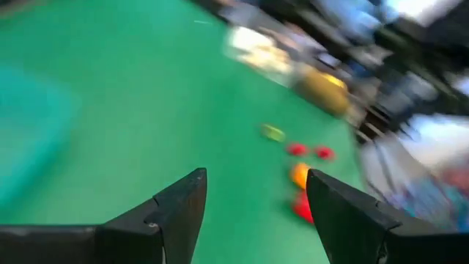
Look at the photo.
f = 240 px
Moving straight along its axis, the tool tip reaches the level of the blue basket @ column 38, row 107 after 6.3 inches.
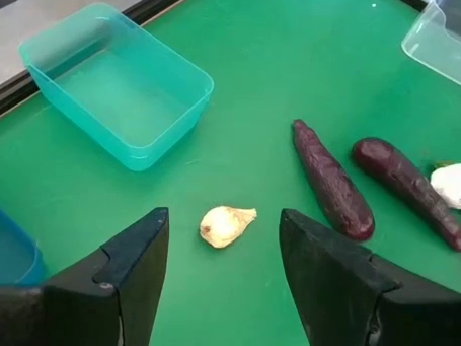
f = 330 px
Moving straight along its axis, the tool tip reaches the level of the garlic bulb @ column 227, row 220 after 7.1 inches.
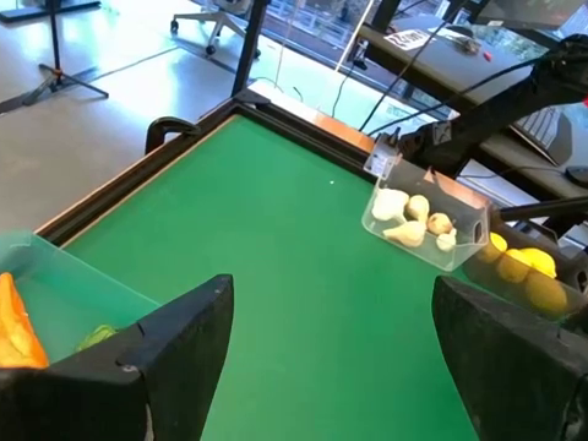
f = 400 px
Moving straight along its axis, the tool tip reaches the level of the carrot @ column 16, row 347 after 7.4 inches.
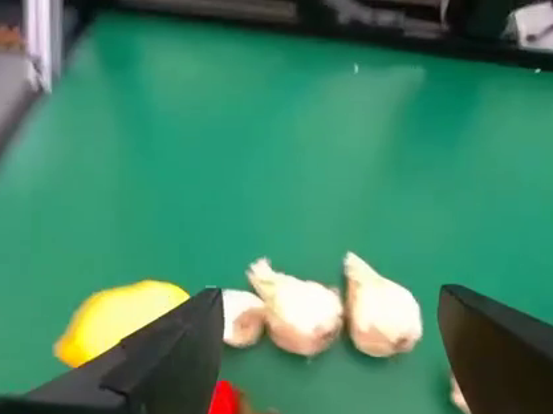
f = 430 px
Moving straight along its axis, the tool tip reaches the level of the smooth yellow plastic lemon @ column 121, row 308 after 3.7 inches.
